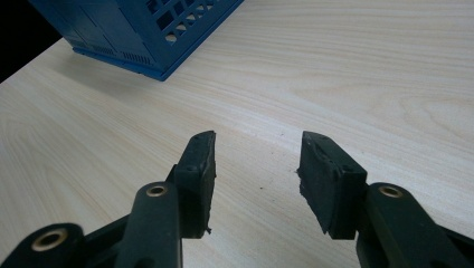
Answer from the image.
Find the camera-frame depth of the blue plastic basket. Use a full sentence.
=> The scene depth at the blue plastic basket is 24.5 cm.
